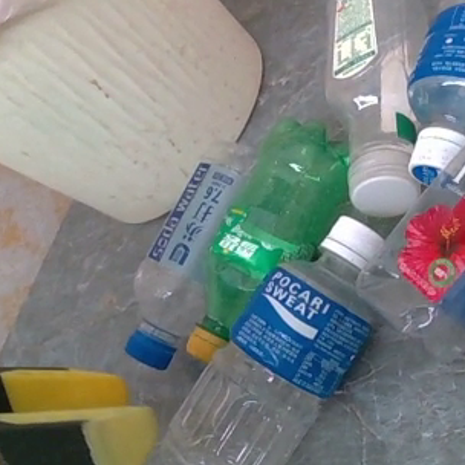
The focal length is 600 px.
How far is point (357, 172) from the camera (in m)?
0.331
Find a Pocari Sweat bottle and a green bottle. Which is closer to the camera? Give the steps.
Pocari Sweat bottle: pixel (302, 332), depth ~ 29.2 cm
Green bottle: pixel (291, 199), depth ~ 35.2 cm
Depths: 29.2 < 35.2
Closer: Pocari Sweat bottle
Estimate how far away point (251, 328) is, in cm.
30.1
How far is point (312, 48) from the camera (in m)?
0.500
